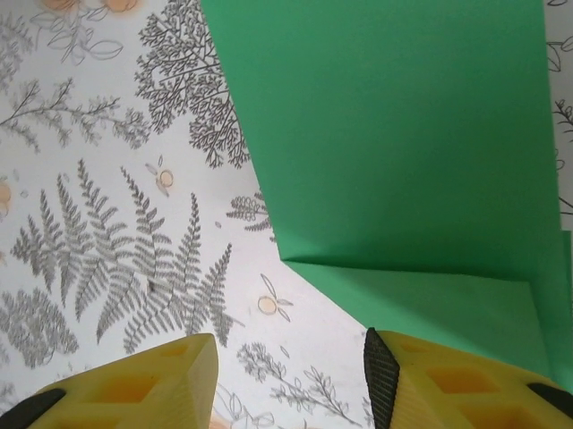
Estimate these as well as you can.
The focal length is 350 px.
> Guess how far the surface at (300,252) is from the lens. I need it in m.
approx. 0.140 meters
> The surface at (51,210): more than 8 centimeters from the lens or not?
yes
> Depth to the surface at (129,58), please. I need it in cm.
approx. 15.9 centimeters
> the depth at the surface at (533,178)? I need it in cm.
approx. 10.2 centimeters
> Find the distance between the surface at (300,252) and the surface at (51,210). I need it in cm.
approx. 15.0 centimeters
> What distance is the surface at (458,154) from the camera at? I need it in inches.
approx. 4.2 inches
